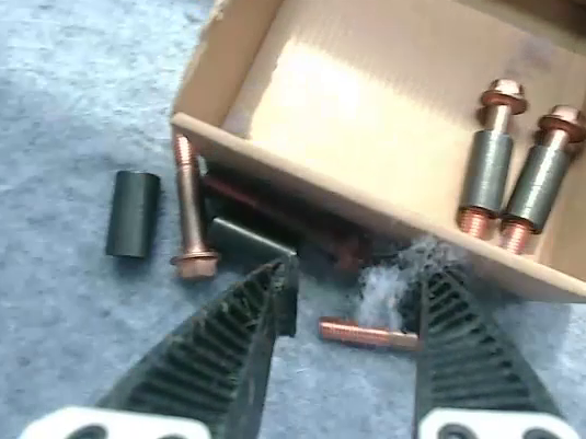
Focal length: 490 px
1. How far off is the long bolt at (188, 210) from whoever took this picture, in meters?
0.200
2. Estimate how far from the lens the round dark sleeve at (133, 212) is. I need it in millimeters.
193
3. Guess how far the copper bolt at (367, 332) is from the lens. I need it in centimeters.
19.5
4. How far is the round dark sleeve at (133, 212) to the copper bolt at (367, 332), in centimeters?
10.3
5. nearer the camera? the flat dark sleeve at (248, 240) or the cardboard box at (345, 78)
flat dark sleeve
